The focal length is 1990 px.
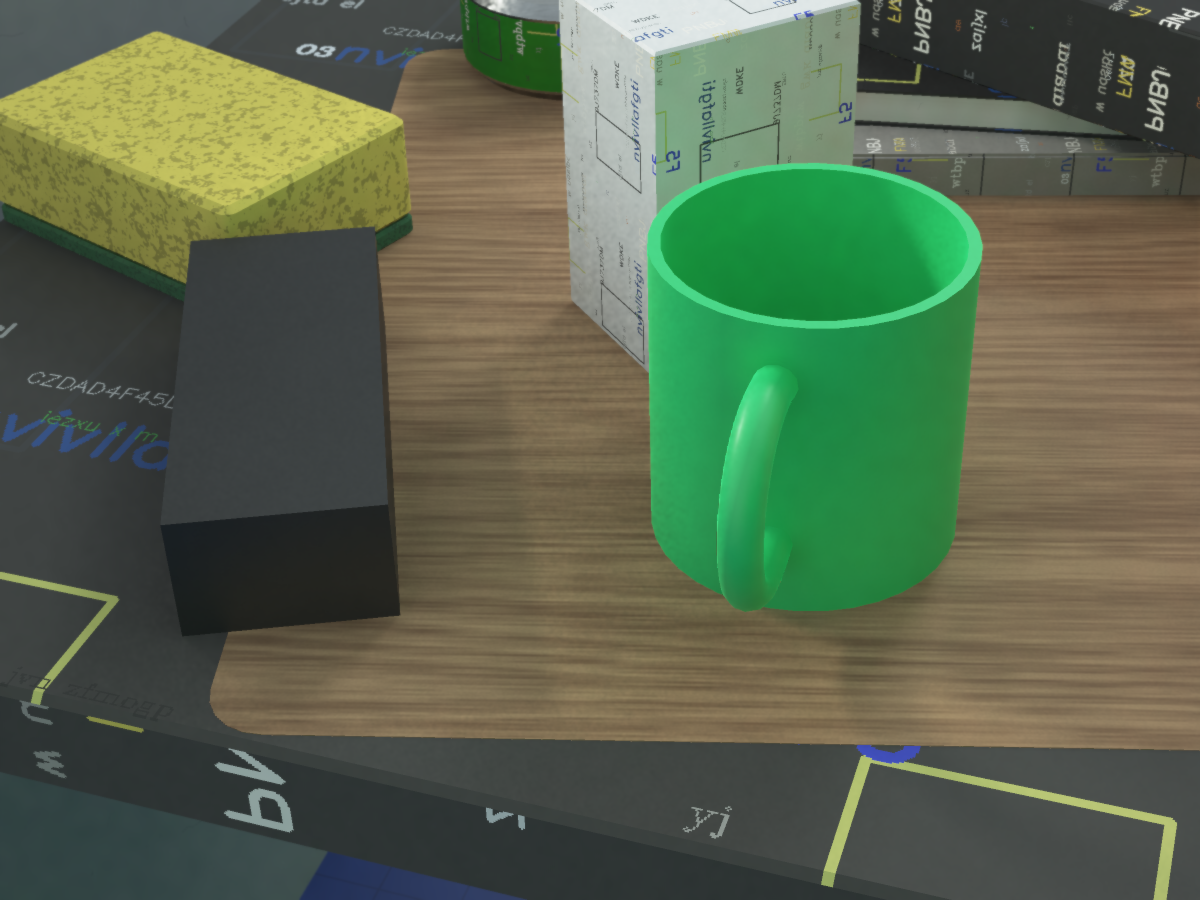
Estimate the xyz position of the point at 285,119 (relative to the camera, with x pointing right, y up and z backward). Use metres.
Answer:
(-0.094, 0.099, -0.594)

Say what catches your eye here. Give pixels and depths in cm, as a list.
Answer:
- sponge (192, 158): 57.5 cm

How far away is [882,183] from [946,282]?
1.12 inches

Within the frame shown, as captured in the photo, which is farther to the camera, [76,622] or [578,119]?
[578,119]

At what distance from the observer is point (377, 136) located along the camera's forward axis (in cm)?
58.7

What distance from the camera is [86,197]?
0.591m

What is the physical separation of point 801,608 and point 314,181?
204mm

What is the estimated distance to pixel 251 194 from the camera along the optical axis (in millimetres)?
556

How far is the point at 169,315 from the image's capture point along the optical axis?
580mm

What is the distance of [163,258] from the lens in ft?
1.902

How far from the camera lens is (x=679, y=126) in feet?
1.646

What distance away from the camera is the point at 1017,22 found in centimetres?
60.8

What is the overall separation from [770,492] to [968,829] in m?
0.087

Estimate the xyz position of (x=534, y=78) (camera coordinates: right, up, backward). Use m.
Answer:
(-0.023, 0.128, -0.683)

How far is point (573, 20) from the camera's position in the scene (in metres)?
0.521

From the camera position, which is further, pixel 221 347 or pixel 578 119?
pixel 578 119

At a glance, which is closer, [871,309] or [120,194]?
[871,309]

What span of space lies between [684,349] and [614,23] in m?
0.108
